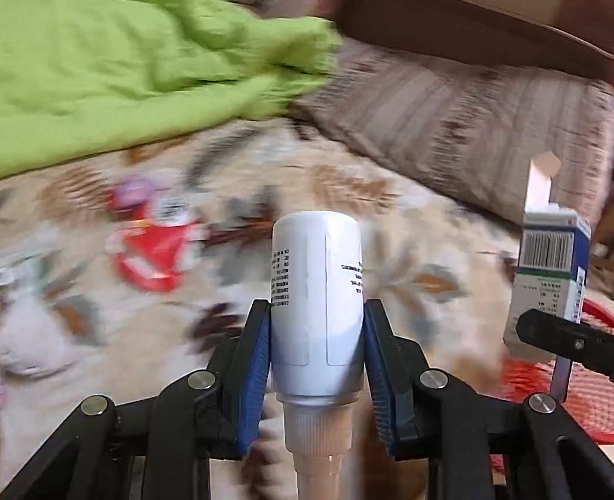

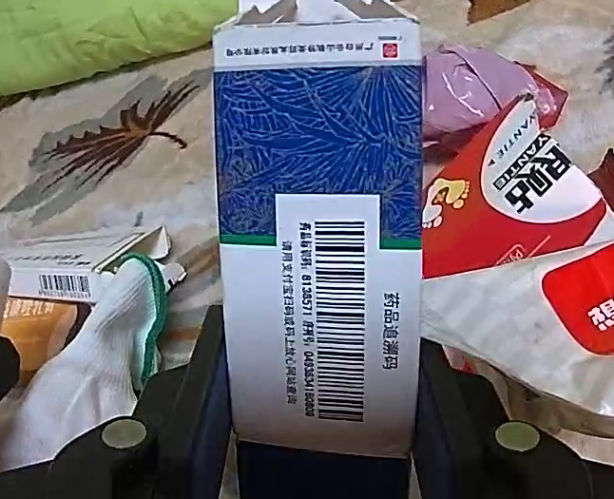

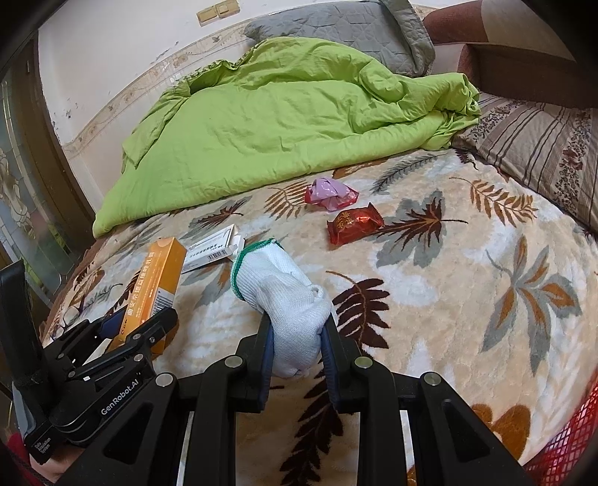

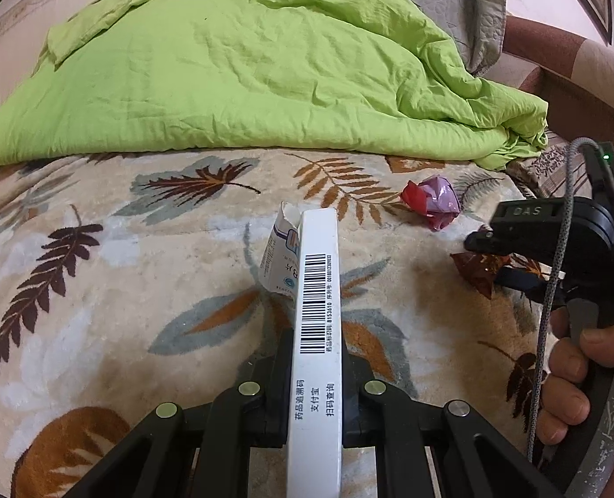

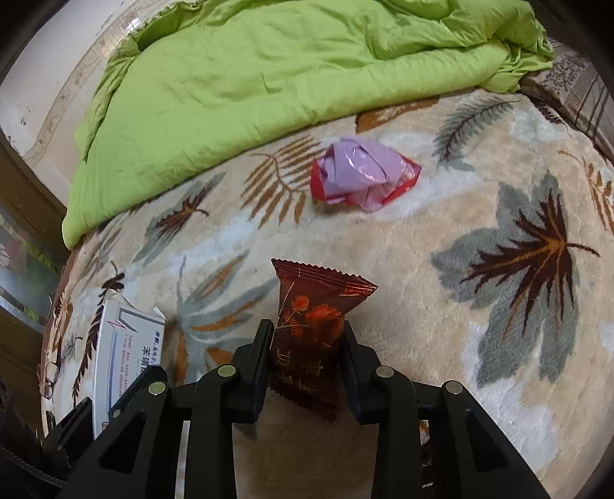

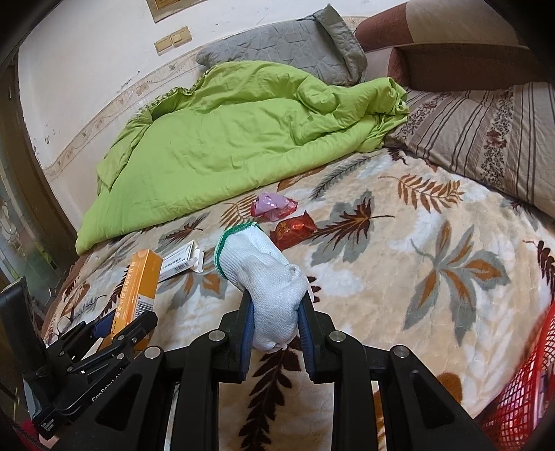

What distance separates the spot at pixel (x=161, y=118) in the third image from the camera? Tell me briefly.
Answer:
53 centimetres, roughly.
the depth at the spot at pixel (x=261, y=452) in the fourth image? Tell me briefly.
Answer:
10 centimetres.
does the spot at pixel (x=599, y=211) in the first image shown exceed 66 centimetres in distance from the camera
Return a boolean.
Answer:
false
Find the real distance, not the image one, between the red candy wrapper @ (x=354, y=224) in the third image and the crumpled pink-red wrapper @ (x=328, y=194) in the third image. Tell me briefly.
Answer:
Close to 7 centimetres.
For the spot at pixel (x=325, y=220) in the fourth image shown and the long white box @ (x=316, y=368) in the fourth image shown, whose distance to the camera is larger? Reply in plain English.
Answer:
The spot at pixel (x=325, y=220) in the fourth image shown, by depth.
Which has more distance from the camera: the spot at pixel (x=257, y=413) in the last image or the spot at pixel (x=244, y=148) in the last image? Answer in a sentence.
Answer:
It would be the spot at pixel (x=244, y=148) in the last image.
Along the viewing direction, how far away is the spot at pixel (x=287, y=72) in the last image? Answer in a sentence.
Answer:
Its depth is about 53 centimetres.
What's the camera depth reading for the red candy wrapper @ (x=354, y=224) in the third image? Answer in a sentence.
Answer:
Its depth is about 27 centimetres.
